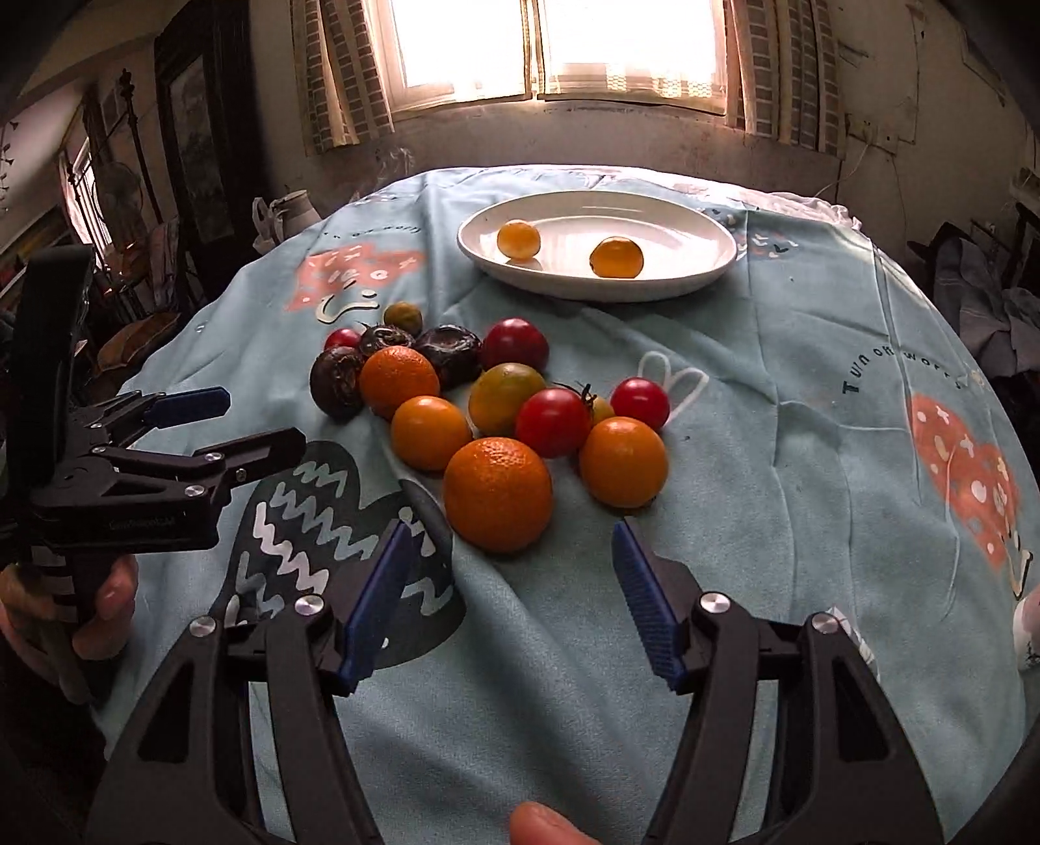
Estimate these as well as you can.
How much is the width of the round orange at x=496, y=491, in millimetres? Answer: 42 mm
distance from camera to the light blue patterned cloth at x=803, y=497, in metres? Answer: 0.156 m
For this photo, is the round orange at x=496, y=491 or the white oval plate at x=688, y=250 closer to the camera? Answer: The round orange
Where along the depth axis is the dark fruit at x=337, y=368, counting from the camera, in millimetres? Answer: 211 mm
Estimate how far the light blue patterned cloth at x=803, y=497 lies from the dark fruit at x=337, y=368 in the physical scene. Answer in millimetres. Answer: 257 mm
